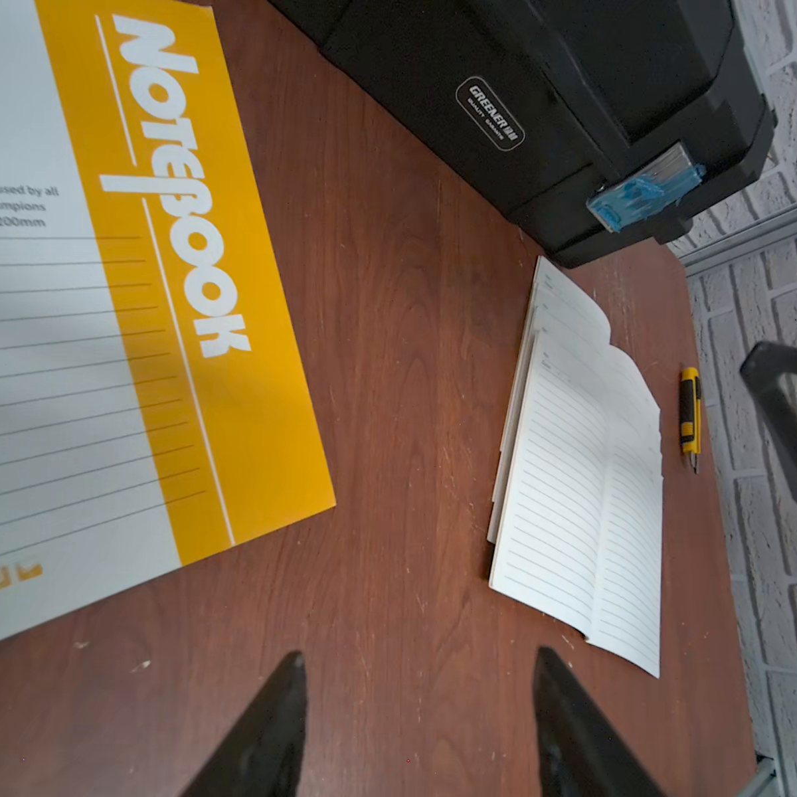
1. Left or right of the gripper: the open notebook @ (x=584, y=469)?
right
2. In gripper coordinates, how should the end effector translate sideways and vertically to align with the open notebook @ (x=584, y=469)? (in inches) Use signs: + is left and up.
(-5.6, -5.3)
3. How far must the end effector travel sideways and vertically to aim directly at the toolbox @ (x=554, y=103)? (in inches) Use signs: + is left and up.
(-3.3, 4.9)
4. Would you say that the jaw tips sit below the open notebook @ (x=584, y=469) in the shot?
yes
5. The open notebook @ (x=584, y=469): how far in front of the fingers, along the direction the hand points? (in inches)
10.5
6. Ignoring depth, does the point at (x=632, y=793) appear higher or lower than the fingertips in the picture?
lower
